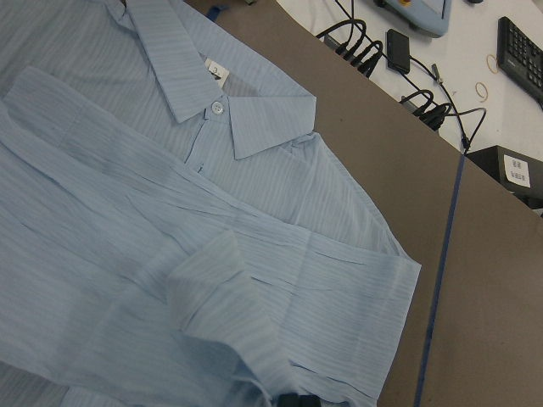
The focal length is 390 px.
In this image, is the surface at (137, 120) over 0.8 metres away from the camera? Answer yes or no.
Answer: no
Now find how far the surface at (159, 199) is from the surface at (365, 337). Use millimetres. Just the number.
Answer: 258
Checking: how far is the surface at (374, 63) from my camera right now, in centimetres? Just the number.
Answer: 53.2
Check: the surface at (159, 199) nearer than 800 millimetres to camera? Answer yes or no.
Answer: yes
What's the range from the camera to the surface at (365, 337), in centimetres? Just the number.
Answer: 42.3
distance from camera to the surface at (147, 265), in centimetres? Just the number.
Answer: 32.6
